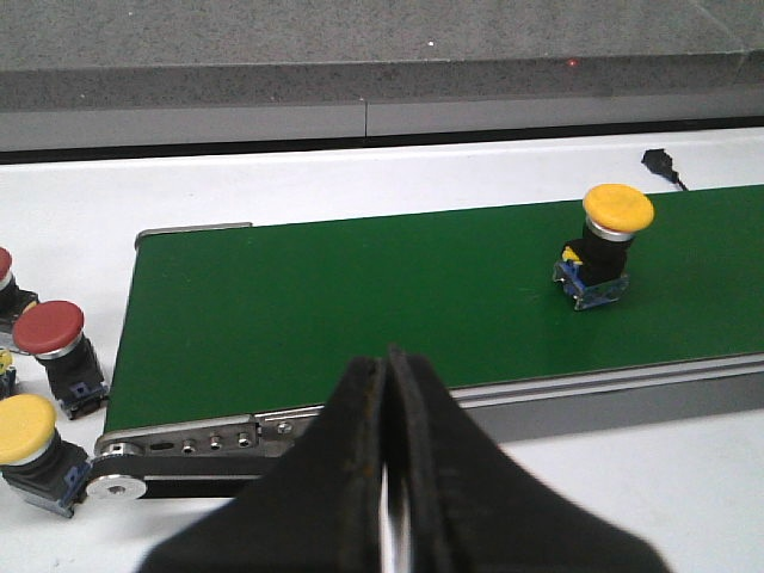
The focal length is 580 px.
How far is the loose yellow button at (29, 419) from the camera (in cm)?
29.9
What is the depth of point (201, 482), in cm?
30.7
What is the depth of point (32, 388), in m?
0.40
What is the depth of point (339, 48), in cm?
54.7
